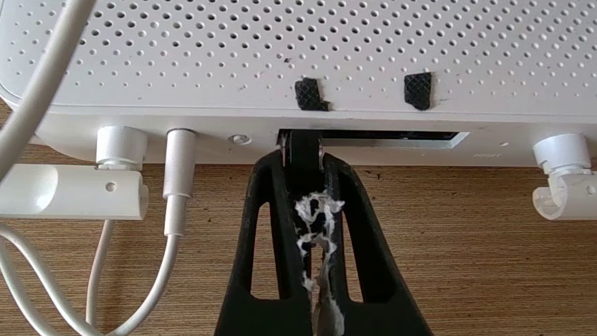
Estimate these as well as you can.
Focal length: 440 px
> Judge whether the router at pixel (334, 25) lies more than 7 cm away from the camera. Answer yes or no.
Yes.
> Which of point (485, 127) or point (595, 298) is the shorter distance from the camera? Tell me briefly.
Point (485, 127) is the nearer one.
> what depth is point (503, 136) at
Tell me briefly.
It's 13.3 cm away.
